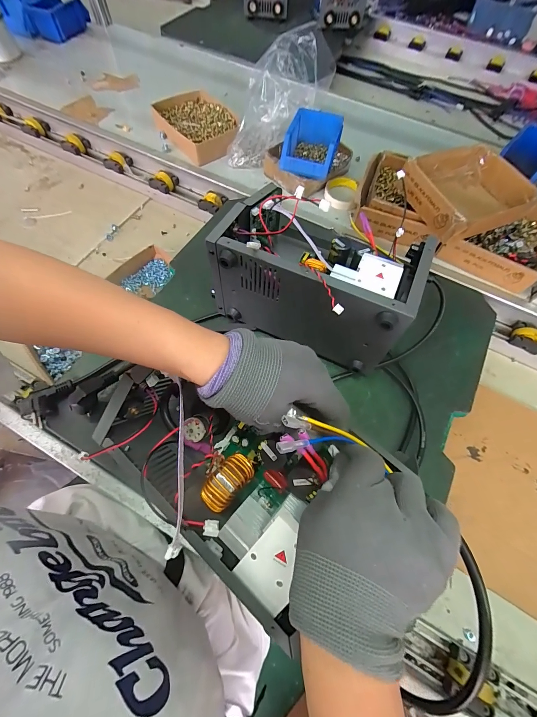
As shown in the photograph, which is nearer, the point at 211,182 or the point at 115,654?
the point at 115,654

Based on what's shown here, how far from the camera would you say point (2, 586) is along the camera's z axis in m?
0.19

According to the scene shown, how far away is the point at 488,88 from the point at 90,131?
1.39 m

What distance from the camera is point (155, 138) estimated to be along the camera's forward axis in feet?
2.50

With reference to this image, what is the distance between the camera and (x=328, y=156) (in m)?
0.64

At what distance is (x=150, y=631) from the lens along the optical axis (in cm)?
23.3

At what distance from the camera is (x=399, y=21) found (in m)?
1.13

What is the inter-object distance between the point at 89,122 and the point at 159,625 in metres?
1.05

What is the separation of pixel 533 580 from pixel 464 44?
165.0cm

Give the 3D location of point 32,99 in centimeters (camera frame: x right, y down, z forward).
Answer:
(-65.0, -71.6, 81.5)

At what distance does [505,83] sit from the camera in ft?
3.60

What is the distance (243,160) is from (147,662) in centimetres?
86.4

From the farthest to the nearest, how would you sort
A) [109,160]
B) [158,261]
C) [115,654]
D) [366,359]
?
1. [109,160]
2. [158,261]
3. [366,359]
4. [115,654]

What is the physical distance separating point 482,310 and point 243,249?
18.69 inches

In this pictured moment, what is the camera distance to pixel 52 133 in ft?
2.68

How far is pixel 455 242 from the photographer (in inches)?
22.54

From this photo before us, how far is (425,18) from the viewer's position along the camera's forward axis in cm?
113.5

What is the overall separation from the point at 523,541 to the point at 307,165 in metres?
0.81

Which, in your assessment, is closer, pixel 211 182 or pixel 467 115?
pixel 211 182

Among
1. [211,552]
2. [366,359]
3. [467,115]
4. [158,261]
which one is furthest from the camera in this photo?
[467,115]

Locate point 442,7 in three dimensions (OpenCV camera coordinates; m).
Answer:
(0.661, -1.329, 1.118)

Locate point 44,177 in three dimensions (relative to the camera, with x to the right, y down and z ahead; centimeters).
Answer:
(-60.2, -48.5, 79.2)

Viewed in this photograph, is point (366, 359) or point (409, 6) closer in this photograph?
point (366, 359)
